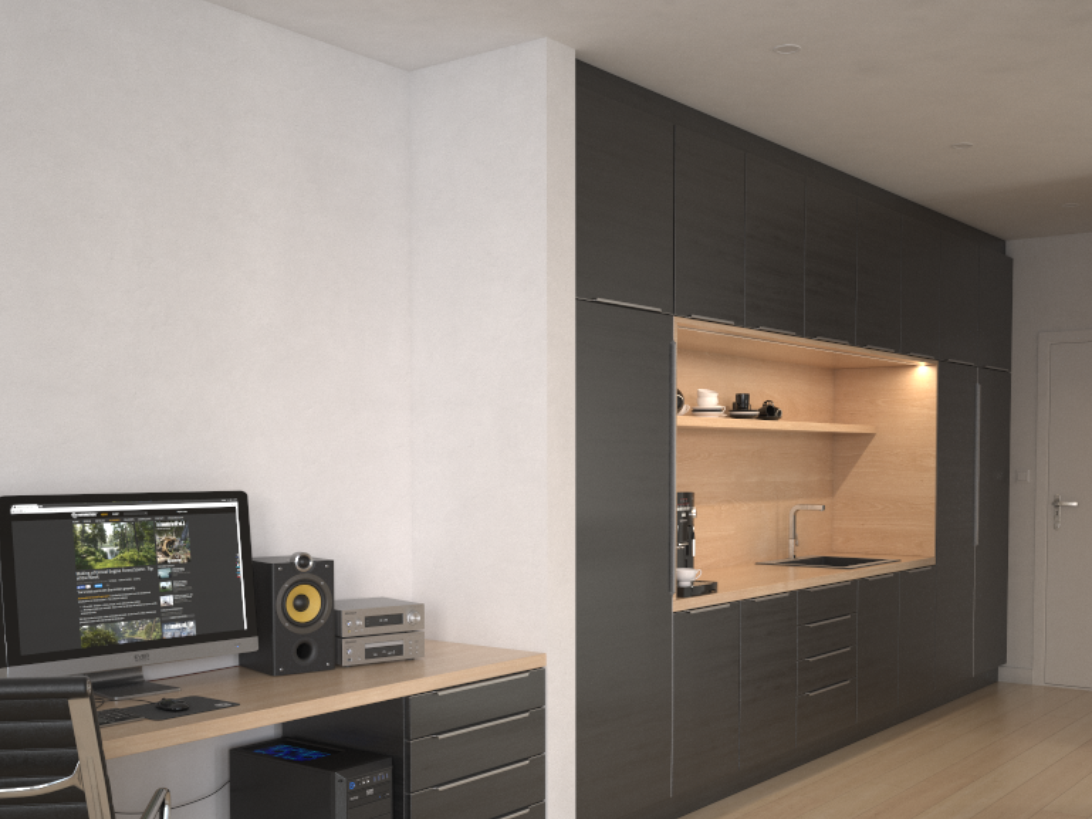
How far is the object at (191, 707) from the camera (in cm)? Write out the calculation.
Opposite edges: (130, 715), (226, 700)
True span ≈ 24.3 cm
Span in pixels = √((226 - 130)² + (715 - 700)²) = 97 px
Focal length ≈ 1260 px
Depth = focal length · true span / span in pixels = 1260 · 24.3 / 97 = 315.6 cm
